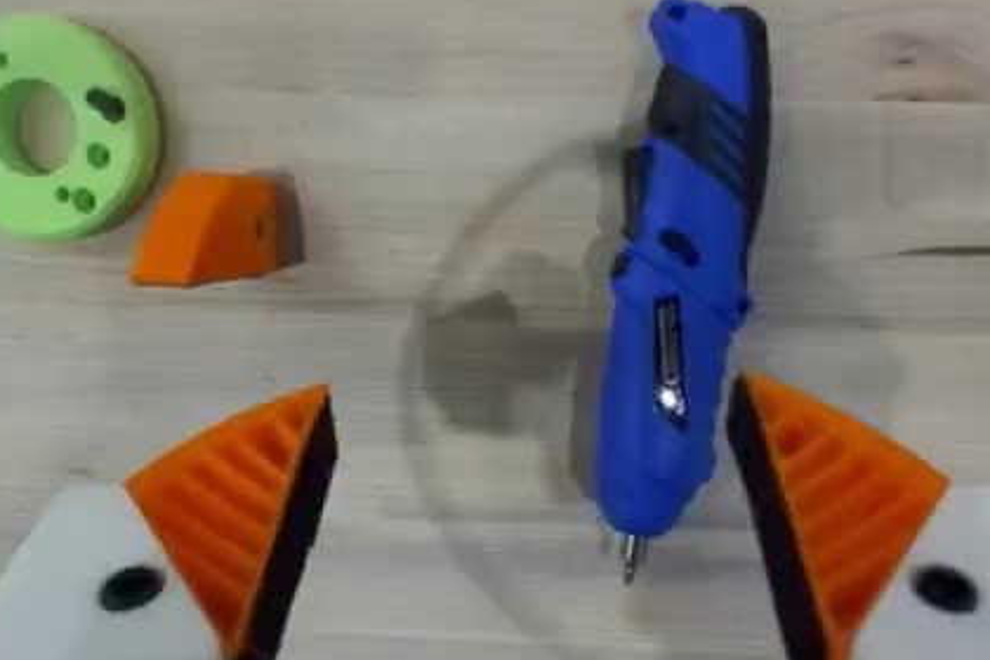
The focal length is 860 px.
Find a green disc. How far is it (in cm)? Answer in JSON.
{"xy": [43, 126], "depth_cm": 36.3}
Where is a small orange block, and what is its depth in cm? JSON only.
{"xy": [213, 225], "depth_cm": 29.6}
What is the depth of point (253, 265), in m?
0.331
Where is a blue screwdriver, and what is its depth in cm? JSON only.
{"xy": [680, 260], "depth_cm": 31.9}
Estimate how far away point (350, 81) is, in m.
0.354
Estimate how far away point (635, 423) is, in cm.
32.6
